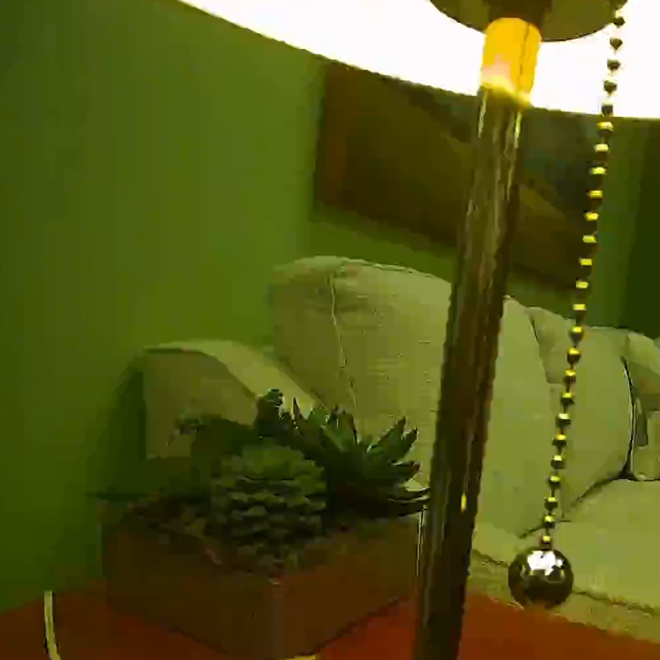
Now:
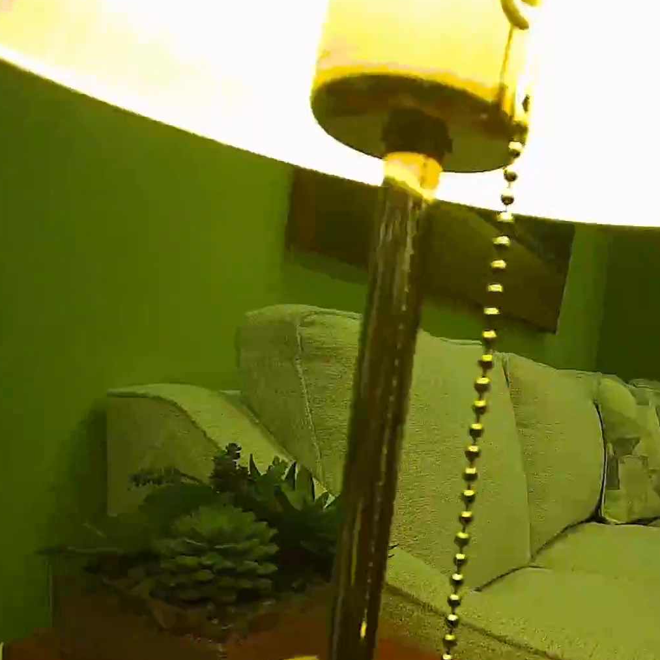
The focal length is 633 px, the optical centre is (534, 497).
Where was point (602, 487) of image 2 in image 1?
[631, 443]
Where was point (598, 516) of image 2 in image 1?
[627, 473]
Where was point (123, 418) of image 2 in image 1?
[161, 374]
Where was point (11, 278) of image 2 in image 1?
[45, 235]
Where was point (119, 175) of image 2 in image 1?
[148, 131]
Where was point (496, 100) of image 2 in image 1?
out of view
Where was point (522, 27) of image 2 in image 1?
out of view
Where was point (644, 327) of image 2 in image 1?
out of view
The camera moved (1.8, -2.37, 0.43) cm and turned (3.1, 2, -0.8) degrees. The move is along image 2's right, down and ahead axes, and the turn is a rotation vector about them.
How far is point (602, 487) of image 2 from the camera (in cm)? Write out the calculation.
Same point in image 1: (631, 443)
Lens distortion: small
With the camera's turn undone = (631, 443) rotated by (-3.1, -2, 0.8) degrees = (609, 479)
Shift in y = 479 - 487 = -8 px, too small to triangulate
Depth by eye ≈ 190.7 cm
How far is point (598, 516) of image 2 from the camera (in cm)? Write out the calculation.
Same point in image 1: (627, 473)
Lens distortion: small
With the camera's turn undone = (627, 473) rotated by (-3.1, -2, 0.8) degrees = (605, 508)
Shift in y = 508 - 516 = -8 px, too small to triangulate
Depth by eye ≈ 191.8 cm
